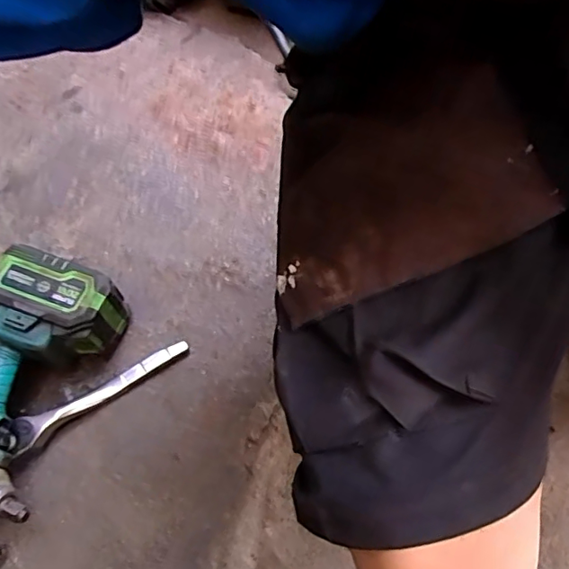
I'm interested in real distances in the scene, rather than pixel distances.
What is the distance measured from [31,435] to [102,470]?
0.08m

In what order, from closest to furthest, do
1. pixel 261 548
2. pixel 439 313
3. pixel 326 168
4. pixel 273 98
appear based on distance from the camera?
1. pixel 439 313
2. pixel 326 168
3. pixel 261 548
4. pixel 273 98

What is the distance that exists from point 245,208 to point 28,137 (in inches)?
13.14

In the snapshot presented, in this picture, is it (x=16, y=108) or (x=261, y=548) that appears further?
(x=16, y=108)

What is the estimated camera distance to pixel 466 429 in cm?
27.3

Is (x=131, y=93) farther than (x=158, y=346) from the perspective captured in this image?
Yes

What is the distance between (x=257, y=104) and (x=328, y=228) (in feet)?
1.73

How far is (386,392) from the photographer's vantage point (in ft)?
0.91

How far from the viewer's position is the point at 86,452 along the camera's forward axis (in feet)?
1.94

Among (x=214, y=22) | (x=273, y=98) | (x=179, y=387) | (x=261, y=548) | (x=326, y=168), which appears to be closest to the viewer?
(x=326, y=168)

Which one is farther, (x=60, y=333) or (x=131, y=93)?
(x=131, y=93)

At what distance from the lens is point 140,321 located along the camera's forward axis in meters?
0.64

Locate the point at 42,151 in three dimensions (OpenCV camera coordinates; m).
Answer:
(-0.329, -0.179, 0.790)

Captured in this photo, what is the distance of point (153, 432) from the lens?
592 millimetres

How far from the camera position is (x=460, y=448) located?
0.27 meters

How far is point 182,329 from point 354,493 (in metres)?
0.40

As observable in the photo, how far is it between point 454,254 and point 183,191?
485 mm

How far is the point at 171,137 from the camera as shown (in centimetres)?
76.1

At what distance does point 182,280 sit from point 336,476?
425 millimetres

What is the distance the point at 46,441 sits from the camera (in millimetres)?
581

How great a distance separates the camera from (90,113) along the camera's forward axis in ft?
2.65

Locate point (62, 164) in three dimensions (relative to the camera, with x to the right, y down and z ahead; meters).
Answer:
(-0.298, -0.160, 0.775)

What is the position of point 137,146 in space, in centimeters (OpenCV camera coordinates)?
(-19.5, -18.3, 76.2)
